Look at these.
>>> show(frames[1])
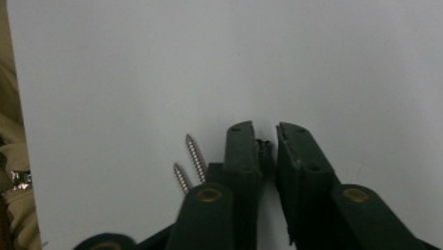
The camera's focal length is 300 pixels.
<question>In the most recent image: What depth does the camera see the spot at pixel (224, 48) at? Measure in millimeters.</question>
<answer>approx. 123 mm</answer>
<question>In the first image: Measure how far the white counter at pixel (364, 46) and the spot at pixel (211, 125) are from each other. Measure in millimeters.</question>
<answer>approx. 68 mm</answer>
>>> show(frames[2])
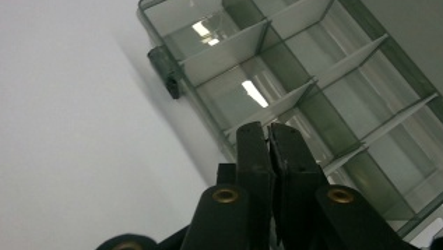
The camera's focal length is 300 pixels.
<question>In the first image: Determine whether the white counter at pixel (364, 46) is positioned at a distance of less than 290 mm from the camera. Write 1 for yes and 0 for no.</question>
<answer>1</answer>
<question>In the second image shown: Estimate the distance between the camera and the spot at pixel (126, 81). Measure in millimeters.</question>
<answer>approx. 215 mm</answer>
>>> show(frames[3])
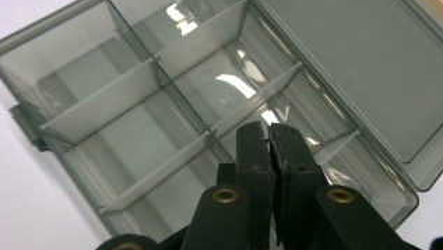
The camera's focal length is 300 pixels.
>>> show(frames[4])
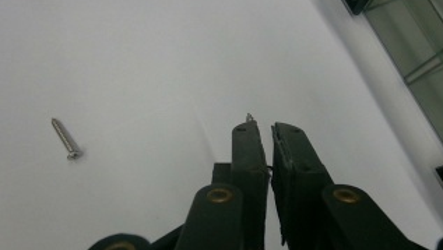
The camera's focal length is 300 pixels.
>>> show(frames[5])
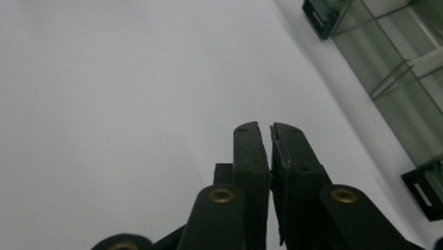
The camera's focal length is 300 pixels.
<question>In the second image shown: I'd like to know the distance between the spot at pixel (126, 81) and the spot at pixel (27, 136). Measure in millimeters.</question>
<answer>approx. 70 mm</answer>
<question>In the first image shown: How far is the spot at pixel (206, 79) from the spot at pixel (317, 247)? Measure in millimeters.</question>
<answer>approx. 74 mm</answer>
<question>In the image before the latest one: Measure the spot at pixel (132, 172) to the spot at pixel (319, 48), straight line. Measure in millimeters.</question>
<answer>approx. 119 mm</answer>
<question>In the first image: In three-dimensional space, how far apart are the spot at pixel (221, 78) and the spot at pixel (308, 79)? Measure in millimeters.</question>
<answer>approx. 34 mm</answer>
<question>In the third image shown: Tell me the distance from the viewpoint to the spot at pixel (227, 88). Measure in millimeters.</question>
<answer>approx. 201 mm</answer>
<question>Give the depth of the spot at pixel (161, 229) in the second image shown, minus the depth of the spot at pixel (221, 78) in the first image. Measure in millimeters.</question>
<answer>65 mm</answer>
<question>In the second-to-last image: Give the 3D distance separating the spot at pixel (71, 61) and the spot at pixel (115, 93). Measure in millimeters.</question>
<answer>approx. 30 mm</answer>
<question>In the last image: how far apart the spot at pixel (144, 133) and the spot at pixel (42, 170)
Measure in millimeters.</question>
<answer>approx. 57 mm</answer>
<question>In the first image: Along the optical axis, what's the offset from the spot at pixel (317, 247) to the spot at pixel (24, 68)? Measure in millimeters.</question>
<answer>approx. 53 mm</answer>
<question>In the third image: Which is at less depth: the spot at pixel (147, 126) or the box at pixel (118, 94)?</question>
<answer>the box at pixel (118, 94)</answer>
